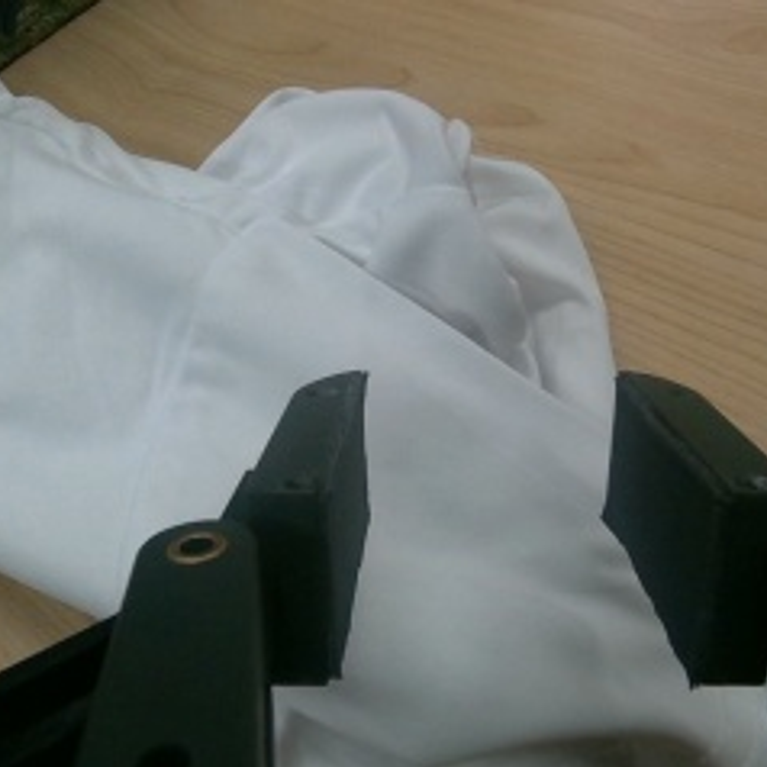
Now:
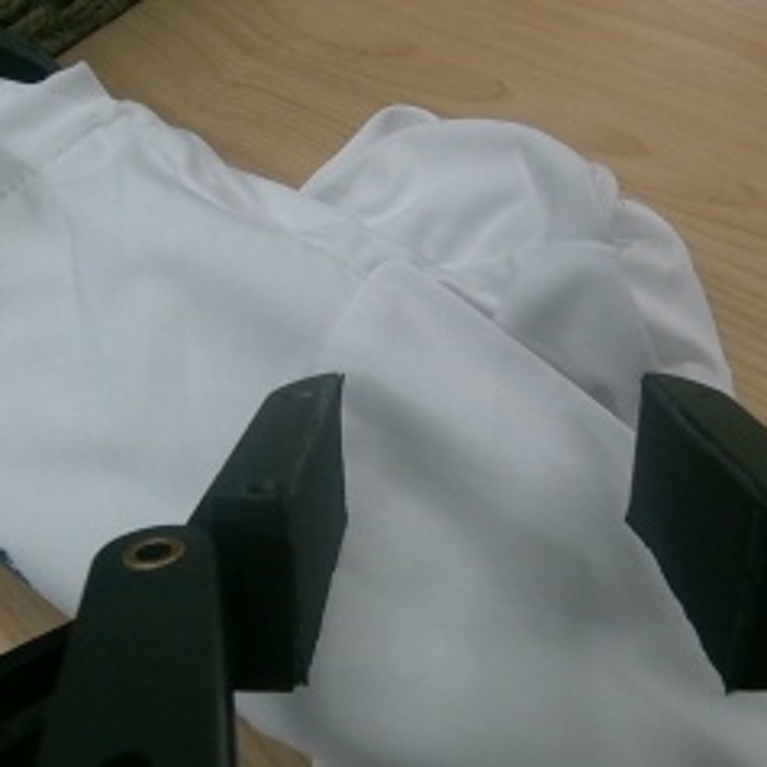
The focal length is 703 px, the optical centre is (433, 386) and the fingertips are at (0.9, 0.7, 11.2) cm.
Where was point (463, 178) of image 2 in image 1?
[335, 143]
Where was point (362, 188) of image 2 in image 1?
[249, 161]
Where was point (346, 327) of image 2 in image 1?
[216, 276]
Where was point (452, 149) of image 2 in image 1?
[326, 118]
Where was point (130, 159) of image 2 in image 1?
[25, 146]
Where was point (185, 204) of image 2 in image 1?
[75, 182]
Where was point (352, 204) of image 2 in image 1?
[242, 177]
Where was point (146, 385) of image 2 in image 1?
[31, 337]
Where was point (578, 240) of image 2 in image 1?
[432, 185]
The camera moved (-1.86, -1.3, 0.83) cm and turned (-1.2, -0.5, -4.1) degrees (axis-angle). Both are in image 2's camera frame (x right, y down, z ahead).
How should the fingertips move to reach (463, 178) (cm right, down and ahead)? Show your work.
Match in image 1: (335, 143)
Lens distortion: small
Without the rotation = (335, 143) rotated by (1.2, 0.5, 4.1) degrees = (359, 120)
Parallax in x = 359 − 463 = -104 px
Pixels from centre = 359 − 433 = -74 px
Depth = (focal length × move right − pixels from centre × move ahead) / parallax = (703 × (-1.86) − (-74) × 0.83) / (-104) = (-1307.58 − (-61.42)) / (-104) = -1246.16 / (-104) = 12.0 cm
Right of the camera = (x − centre x) × depth / focal length = (463 − 433) × 12.0 / 703 = 0.5 cm
Down from the camera = (y − centre y) × depth / focal length = (178 − 386) × 12.0 / 703 = -3.6 cm
Offset = (right, down, depth) − fingertips = (0.5, -3.6, 12.0) − (0.9, 0.7, 11.2) = (-0.4, -4.3, 0.8) cm
Is that point where the fingertips would close? no
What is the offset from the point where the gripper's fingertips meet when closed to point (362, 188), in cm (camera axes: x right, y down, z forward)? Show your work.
Match in image 1: (249, 161)
Lens distortion: small
Without the rotation = (249, 161) rotated by (1.2, 0.5, 4.1) degrees = (271, 133)
Parallax in x = 271 − 362 = -91 px
Pixels from centre = 271 − 433 = -162 px
Depth = (focal length × move right − pixels from centre × move ahead) / parallax = (703 × (-1.86) − (-162) × 0.83) / (-91) = (-1307.58 − (-134.46)) / (-91) = -1173.12 / (-91) = 12.9 cm
Right of the camera = (x − centre x) × depth / focal length = (362 − 433) × 12.9 / 703 = -1.3 cm
Down from the camera = (y − centre y) × depth / focal length = (188 − 386) × 12.9 / 703 = -3.6 cm
Offset = (right, down, depth) − fingertips = (-1.3, -3.6, 12.9) − (0.9, 0.7, 11.2) = (-2.2, -4.3, 1.7) cm
Is that point where the fingertips would close? no
